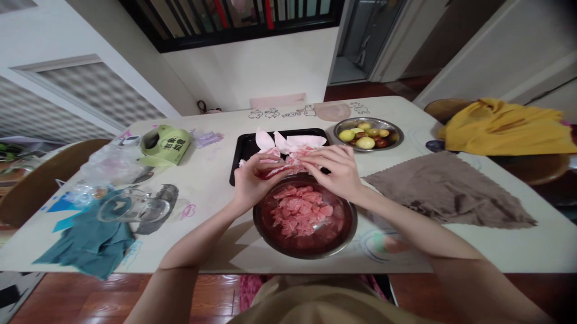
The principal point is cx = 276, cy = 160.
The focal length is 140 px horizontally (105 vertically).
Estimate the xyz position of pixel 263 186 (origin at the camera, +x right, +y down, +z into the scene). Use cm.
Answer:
(-2.2, 6.0, 24.5)

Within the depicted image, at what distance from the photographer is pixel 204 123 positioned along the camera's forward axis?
0.711 metres

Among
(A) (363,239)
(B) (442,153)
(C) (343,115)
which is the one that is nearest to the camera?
(A) (363,239)

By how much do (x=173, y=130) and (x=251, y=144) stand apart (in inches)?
12.41

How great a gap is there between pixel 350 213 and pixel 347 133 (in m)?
0.320

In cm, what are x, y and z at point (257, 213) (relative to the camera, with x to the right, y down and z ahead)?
(-4.1, 15.6, 31.8)

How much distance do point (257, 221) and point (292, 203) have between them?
0.095 meters

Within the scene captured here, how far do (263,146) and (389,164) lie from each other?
1.355 ft

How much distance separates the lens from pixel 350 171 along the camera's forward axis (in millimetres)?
221

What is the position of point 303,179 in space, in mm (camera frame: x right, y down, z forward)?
(77, 68, 388)

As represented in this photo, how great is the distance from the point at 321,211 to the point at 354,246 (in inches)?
4.57

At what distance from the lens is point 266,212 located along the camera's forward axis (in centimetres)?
34.8

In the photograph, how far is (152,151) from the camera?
49.8 centimetres

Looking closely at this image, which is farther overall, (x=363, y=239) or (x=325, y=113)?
(x=325, y=113)

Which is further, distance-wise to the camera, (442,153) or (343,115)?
(343,115)

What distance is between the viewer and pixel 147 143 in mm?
547

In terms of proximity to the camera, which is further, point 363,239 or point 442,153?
point 442,153

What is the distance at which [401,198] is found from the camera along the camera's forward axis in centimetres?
36.2

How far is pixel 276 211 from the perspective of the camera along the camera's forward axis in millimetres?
356

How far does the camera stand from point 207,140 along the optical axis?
583 mm

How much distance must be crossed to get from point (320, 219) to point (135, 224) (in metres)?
0.526

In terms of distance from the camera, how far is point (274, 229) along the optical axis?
1.066 feet

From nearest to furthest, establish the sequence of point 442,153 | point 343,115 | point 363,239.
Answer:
point 363,239, point 442,153, point 343,115
